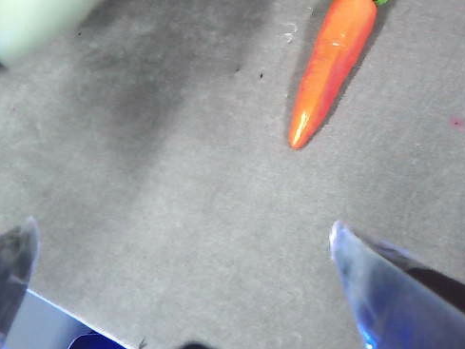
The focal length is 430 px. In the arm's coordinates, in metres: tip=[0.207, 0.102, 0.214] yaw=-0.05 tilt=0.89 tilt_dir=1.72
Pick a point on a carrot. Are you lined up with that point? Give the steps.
Carrot: pixel (332, 68)
Going straight down, the gripper lands at: (253, 319)
Error right in the picture ≈ 0.078 m
Error up in the picture ≈ 0.182 m
Picture right, in the arm's axes = (cos(yaw), sin(yaw)) = (cos(-0.05), sin(-0.05)) = (0.999, -0.050)
Picture up, in the arm's axes = (-sin(yaw), cos(yaw)) = (0.050, 0.999)
Move = error right * picture right + error up * picture up = 0.078 * (0.999, -0.050) + 0.182 * (0.050, 0.999) = (0.087, 0.178) m
New position = tip + move = (0.207, 0.102) + (0.087, 0.178) = (0.294, 0.280) m
Distance to move = sqrt(0.087^2 + 0.178^2) = 0.198 m
Lined up (within 0.02 m)? 0.198 >= 0.02, so no
